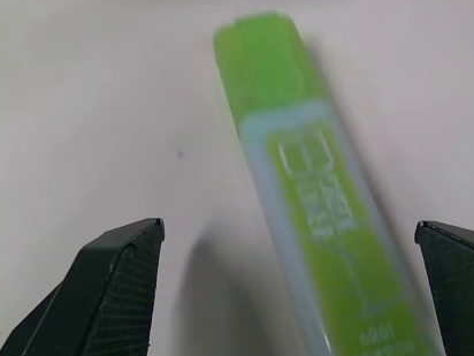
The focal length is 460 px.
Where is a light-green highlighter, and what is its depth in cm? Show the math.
Position in the image: (322, 220)
Endpoints: (274, 242), (378, 207)
Apparent size = √((378 − 274)² + (242 − 207)²) = 110 px
Real size ≈ 2.6 cm
Distance from the camera = focal length × real size ÷ apparent size = 460 × 2.6 ÷ 110 = 10.9 cm
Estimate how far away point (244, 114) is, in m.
0.12
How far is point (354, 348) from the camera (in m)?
0.09
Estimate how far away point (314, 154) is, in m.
0.11
